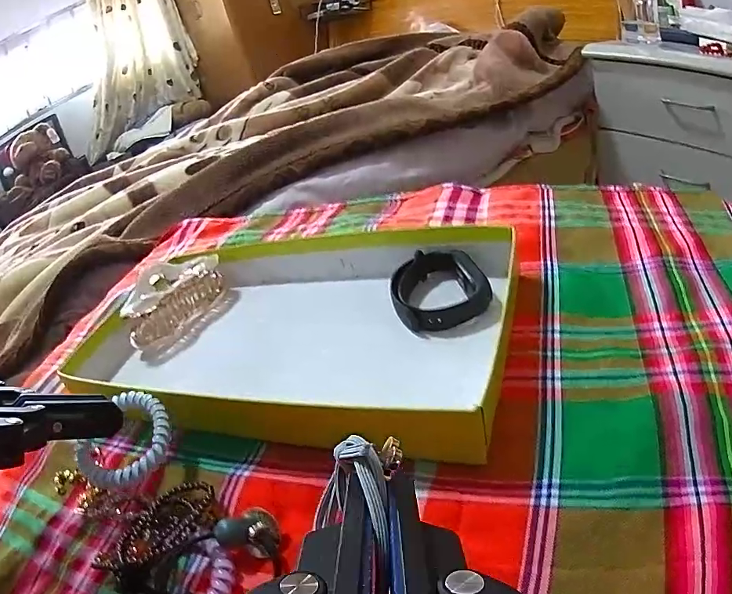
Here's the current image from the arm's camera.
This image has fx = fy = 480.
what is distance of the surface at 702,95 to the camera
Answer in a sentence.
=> I'd estimate 608 mm.
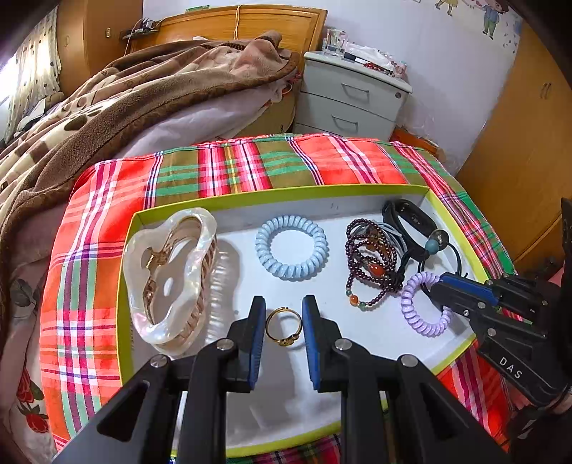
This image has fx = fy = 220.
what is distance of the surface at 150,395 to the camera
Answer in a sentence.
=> I'd estimate 46 mm.
